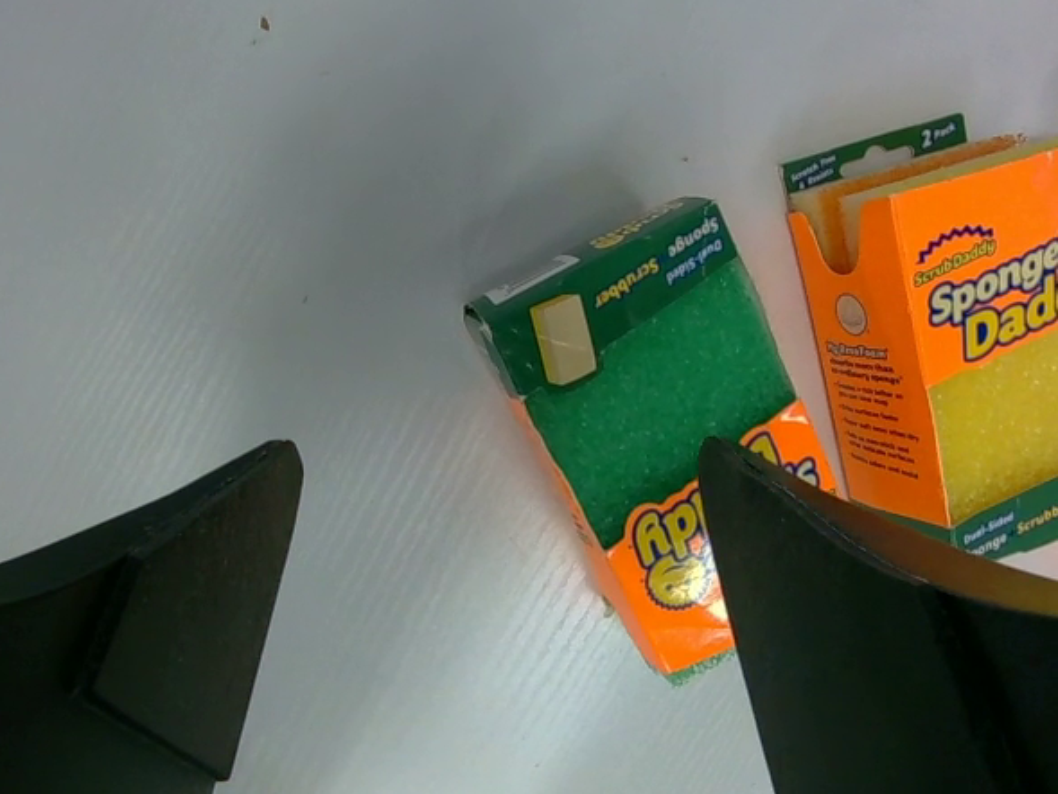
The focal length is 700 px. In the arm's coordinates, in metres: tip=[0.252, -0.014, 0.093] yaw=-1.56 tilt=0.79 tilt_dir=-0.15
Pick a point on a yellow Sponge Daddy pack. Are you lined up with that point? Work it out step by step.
Yellow Sponge Daddy pack: pixel (927, 254)
Where the gripper would land if lowered vertically: (460, 404)
Offset right in the image ≈ 0.125 m
Offset up in the image ≈ 0.046 m
Image right, in the arm's axes = (cos(yaw), sin(yaw)) = (cos(-1.56), sin(-1.56)) = (0.011, -1.000)
Image up, in the arm's axes = (-sin(yaw), cos(yaw)) = (1.000, 0.011)
Move = offset right × image right + offset up × image up = 0.125 × (0.011, -1.000) + 0.046 × (1.000, 0.011) = (0.047, -0.124) m
New position = tip + move = (0.252, -0.014) + (0.047, -0.124) = (0.299, -0.138) m
Distance to move = √(0.047² + (-0.124)²) = 0.133 m
Lined up (within 0.02 m)? 0.133 ≥ 0.02, so no
